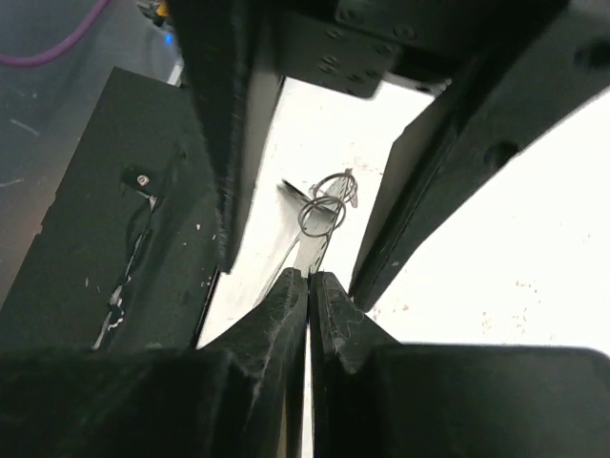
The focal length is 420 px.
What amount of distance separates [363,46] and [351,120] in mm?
258

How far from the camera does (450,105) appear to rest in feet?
0.355

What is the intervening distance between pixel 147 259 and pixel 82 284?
0.048m

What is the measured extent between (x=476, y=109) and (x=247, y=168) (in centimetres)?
6.8

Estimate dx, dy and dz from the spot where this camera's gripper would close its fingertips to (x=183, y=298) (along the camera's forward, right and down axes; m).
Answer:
(0.168, -0.093, 0.035)

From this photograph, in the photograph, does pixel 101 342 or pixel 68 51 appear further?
pixel 68 51

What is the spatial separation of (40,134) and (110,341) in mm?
171

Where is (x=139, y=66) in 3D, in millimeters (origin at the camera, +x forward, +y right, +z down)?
(355, -141, -139)

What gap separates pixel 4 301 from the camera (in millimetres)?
297

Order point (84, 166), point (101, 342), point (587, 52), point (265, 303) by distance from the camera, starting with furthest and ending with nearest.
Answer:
point (84, 166), point (101, 342), point (265, 303), point (587, 52)

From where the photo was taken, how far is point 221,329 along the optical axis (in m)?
0.316

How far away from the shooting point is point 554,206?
386 millimetres

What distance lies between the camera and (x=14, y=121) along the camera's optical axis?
327mm

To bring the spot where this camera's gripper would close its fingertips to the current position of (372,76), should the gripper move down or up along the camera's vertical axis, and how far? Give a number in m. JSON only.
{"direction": "up", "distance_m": 0.070}

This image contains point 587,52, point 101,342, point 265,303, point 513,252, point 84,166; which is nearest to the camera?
point 587,52

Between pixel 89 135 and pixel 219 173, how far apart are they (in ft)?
0.865

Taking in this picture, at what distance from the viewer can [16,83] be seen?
0.334 meters

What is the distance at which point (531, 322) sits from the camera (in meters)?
0.355

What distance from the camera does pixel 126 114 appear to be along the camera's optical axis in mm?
341

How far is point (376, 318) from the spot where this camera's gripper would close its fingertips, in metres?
0.202

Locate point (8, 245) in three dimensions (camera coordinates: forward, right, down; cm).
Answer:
(30.6, -21.7, 1.2)

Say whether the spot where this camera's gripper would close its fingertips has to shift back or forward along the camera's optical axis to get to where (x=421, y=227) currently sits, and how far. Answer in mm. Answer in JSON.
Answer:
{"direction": "back", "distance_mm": 24}

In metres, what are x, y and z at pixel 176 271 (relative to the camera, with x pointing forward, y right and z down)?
(0.321, -0.098, 0.033)

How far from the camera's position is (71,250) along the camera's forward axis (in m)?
0.311

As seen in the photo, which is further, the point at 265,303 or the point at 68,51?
the point at 68,51

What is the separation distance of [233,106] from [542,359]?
0.094 meters

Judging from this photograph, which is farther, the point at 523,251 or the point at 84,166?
the point at 523,251
